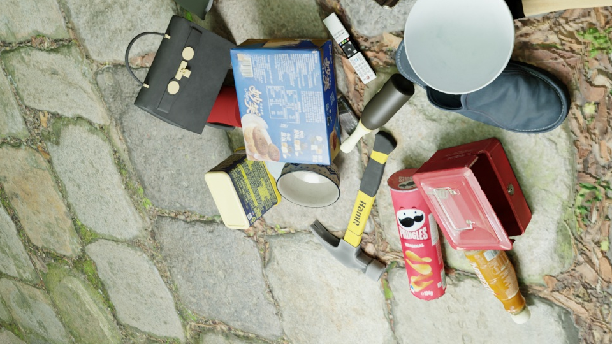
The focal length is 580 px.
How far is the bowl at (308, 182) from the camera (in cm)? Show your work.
Edges: (276, 184), (339, 184)
Actual size across the view: about 11.4 cm
Apparent size = 339 - 276 = 63 px
Distance = focal length * actual size / apparent size = 580 * 11.4 / 63 = 105.0 cm
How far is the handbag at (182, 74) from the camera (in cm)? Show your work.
Edges: (183, 17), (183, 128)
Actual size across the view: about 19.0 cm
Apparent size = 128 - 17 = 111 px
Distance = focal length * actual size / apparent size = 580 * 19.0 / 111 = 99.3 cm
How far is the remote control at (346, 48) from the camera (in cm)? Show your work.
Edges: (328, 15), (371, 81)
Actual size across the view: about 12.8 cm
Apparent size = sqrt((371 - 328)^2 + (81 - 15)^2) = 79 px
Distance = focal length * actual size / apparent size = 580 * 12.8 / 79 = 94.0 cm
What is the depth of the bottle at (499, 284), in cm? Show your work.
Edges: (482, 250), (525, 322)
Actual size across the view: about 14.1 cm
Apparent size = sqrt((525 - 482)^2 + (322 - 250)^2) = 84 px
Distance = focal length * actual size / apparent size = 580 * 14.1 / 84 = 97.4 cm
